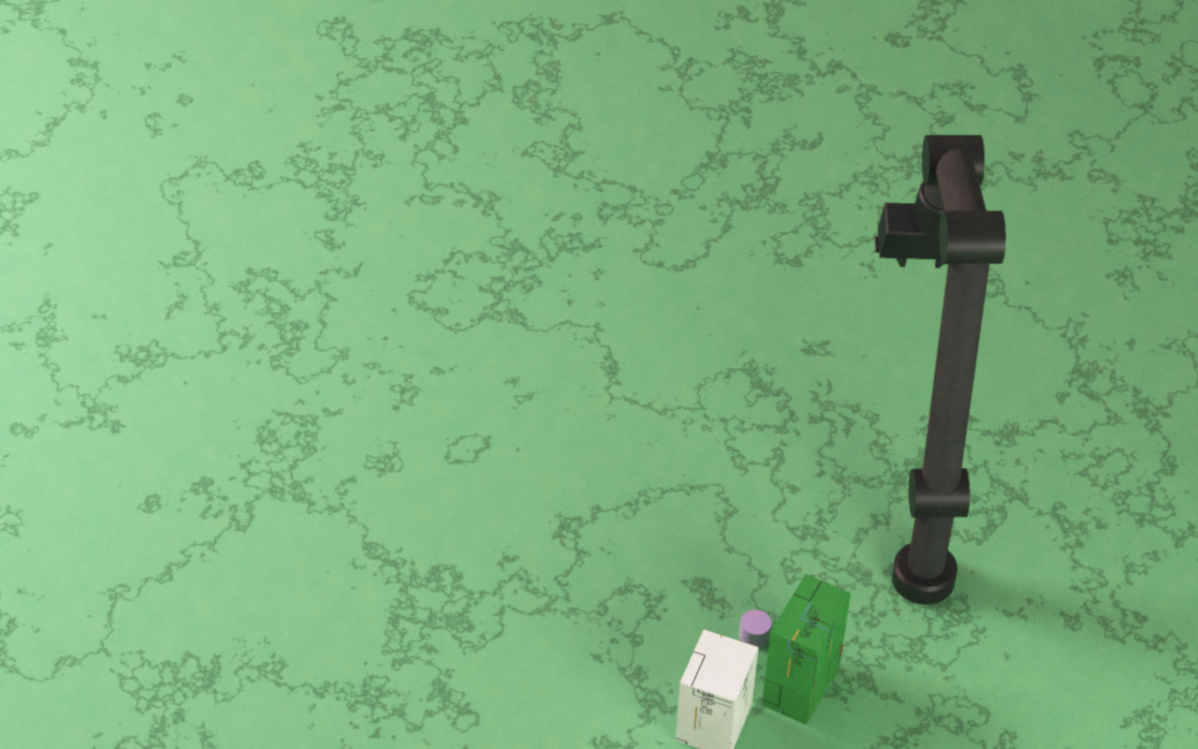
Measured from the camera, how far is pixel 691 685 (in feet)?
11.33

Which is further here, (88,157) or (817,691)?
(88,157)

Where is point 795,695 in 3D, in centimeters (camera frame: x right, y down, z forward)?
(23.0, 37.7, 353.5)

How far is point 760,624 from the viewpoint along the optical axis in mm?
3627

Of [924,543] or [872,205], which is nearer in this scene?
[924,543]

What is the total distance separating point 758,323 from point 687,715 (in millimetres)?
678

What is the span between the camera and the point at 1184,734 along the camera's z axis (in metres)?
3.57

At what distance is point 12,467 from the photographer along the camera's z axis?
3789 mm

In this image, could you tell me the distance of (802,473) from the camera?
3817 mm

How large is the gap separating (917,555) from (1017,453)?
27.9 centimetres

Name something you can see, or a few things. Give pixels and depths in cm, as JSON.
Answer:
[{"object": "cylinder", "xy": [755, 628], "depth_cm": 362.2}]

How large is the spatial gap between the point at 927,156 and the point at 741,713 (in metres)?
0.69

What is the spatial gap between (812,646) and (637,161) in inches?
37.73

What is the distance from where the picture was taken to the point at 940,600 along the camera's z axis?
3.68 metres

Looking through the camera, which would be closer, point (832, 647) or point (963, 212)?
point (963, 212)

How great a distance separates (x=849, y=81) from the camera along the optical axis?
428.7 cm

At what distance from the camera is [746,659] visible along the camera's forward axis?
3480 millimetres

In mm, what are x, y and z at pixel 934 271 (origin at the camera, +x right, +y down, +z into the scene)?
(452, -138, 4051)
